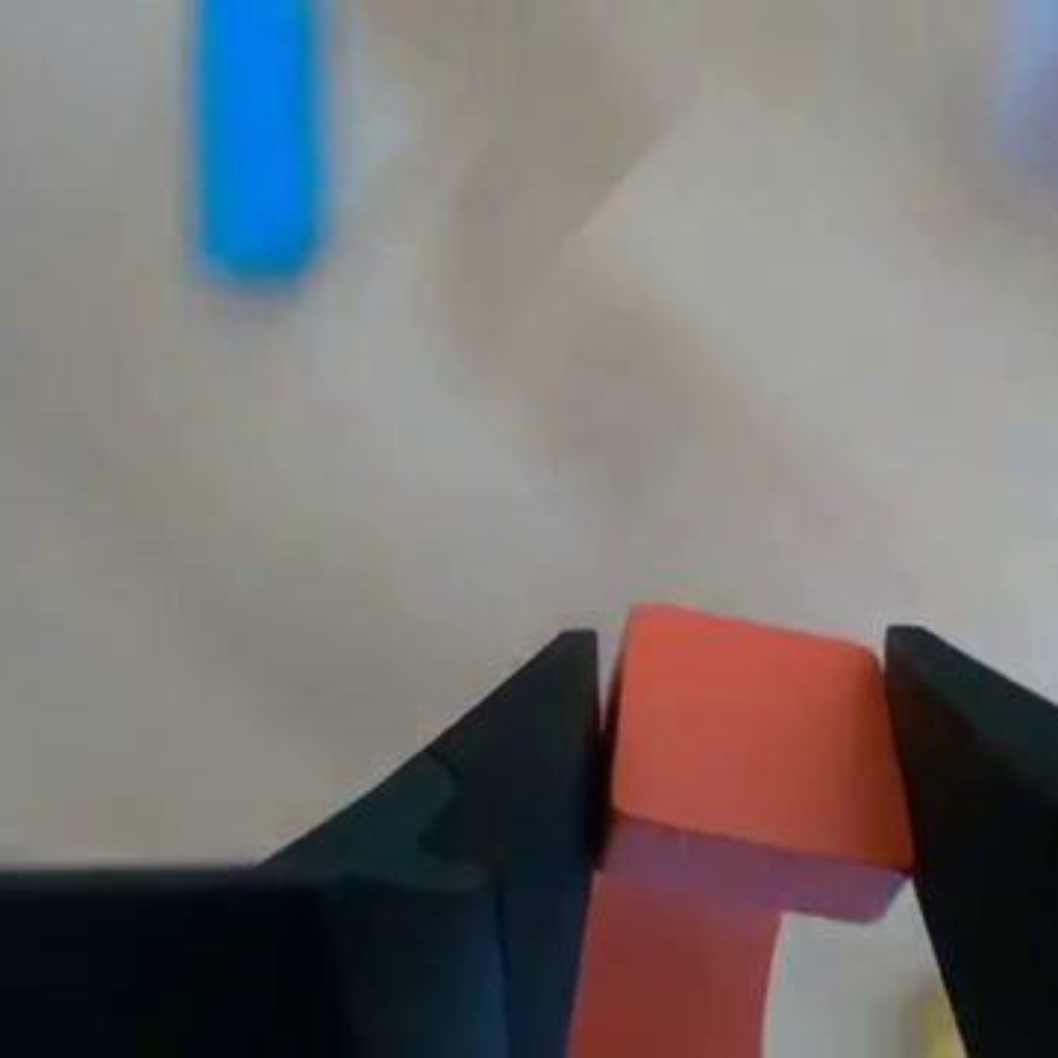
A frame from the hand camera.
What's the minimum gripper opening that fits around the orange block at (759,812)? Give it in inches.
1.2 inches

